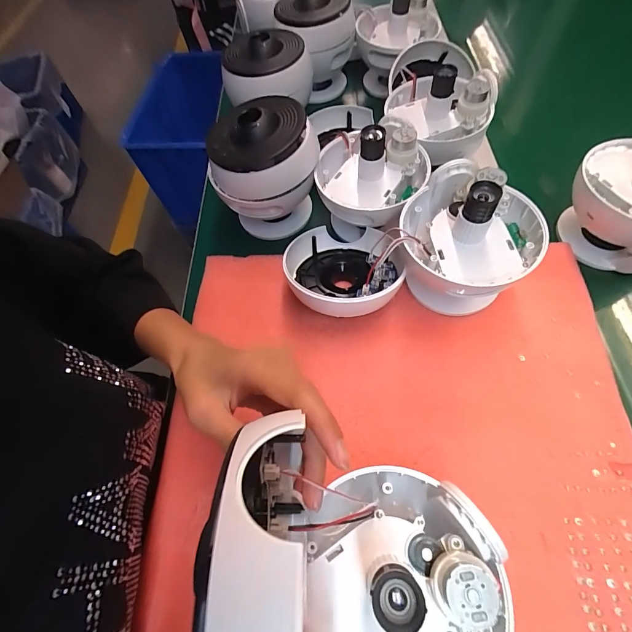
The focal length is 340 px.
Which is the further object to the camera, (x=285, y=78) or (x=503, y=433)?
(x=285, y=78)

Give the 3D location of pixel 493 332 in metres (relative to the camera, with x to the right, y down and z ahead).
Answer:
(0.168, 0.015, 0.326)

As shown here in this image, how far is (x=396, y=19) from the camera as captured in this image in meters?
0.48

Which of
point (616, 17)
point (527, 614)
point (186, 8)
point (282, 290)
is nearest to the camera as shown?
point (527, 614)

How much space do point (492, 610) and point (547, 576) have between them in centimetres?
12.0

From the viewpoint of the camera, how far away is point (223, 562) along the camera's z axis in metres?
0.11

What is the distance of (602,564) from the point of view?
0.790ft

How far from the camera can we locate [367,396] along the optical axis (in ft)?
1.05

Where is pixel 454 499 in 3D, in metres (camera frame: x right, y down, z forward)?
(0.076, 0.102, 0.190)

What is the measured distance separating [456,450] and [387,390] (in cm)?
7.5

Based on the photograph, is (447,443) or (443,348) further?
(443,348)

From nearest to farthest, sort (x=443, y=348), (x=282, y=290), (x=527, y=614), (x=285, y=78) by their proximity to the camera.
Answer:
(x=527, y=614), (x=443, y=348), (x=282, y=290), (x=285, y=78)

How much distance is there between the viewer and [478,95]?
36.0cm

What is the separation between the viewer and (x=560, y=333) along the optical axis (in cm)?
31.9

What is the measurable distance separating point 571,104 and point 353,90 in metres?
0.97

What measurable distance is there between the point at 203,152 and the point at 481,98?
64.9 centimetres

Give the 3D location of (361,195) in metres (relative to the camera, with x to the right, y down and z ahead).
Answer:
(0.050, -0.133, 0.380)

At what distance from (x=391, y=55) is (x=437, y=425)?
0.47 m

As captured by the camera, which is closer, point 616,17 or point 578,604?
point 578,604

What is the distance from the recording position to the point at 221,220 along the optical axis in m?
0.41

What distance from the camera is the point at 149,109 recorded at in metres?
1.03

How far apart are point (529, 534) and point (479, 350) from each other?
0.482 ft

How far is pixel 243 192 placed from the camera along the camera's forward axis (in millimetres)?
346
